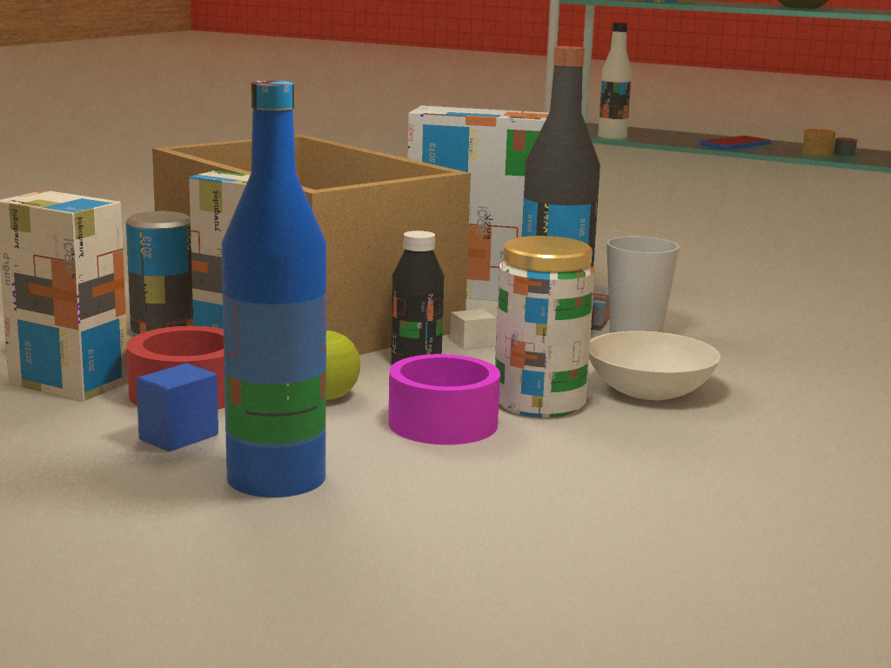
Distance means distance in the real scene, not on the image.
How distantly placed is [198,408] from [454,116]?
53.7 cm

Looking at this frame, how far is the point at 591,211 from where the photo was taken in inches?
51.09

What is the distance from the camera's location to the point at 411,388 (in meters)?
1.06

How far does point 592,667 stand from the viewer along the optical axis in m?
0.75

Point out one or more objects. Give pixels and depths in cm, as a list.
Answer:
- can (159,270): 128.8 cm
- jar (544,325): 110.4 cm

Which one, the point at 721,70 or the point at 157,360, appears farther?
the point at 721,70

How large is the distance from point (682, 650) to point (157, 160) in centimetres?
87.2

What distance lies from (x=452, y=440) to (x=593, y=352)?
8.52 inches

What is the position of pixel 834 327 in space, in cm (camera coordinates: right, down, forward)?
(43.2, -0.7, 143.0)

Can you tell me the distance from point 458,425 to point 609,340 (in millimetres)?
244

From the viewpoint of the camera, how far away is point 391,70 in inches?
153.94

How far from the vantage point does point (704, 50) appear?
4.31m

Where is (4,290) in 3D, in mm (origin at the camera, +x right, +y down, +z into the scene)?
(-393, -39, 1149)

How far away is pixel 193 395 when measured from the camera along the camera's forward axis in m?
1.04

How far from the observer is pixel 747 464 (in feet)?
3.44

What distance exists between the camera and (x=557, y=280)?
1.09m

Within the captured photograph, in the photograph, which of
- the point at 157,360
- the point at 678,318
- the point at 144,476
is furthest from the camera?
the point at 678,318

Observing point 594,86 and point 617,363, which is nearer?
point 617,363
